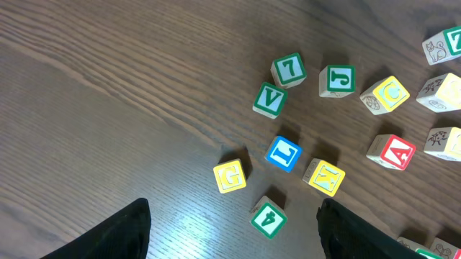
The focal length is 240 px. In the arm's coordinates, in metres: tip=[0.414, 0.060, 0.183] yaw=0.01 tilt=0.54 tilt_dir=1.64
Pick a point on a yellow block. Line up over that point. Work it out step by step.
Yellow block: pixel (229, 175)
Spot straight below the gripper: (236, 173)
Error right in the picture ≈ -0.008 m
Error up in the picture ≈ -0.002 m
Picture right, in the arm's axes = (cos(yaw), sin(yaw)) = (cos(0.01), sin(0.01)) = (1.000, 0.010)
Picture up, in the arm's axes = (-sin(yaw), cos(yaw)) = (-0.010, 1.000)
Move = error right × picture right + error up × picture up = -0.008 × (1.000, 0.010) + (-0.002) × (-0.010, 1.000) = (-0.008, -0.002) m
New position = tip + move = (0.414, 0.060) + (-0.008, -0.002) = (0.406, 0.058) m
Length of the move = √((-0.008)² + (-0.002)²) = 0.008 m
Lined up to begin with (within 0.02 m)? 0.008 < 0.02, so yes
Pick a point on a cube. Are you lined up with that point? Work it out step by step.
Cube: pixel (287, 68)
Spot straight below the gripper: (236, 173)
Error right in the picture ≈ 0.055 m
Error up in the picture ≈ 0.115 m
Picture right, in the arm's axes = (cos(yaw), sin(yaw)) = (cos(0.01), sin(0.01)) = (1.000, 0.010)
Picture up, in the arm's axes = (-sin(yaw), cos(yaw)) = (-0.010, 1.000)
Move = error right × picture right + error up × picture up = 0.055 × (1.000, 0.010) + 0.115 × (-0.010, 1.000) = (0.054, 0.116) m
New position = tip + move = (0.414, 0.060) + (0.054, 0.116) = (0.468, 0.176) m
Length of the move = √(0.054² + 0.116²) = 0.128 m
Lined up (within 0.02 m)? 0.128 ≥ 0.02, so no
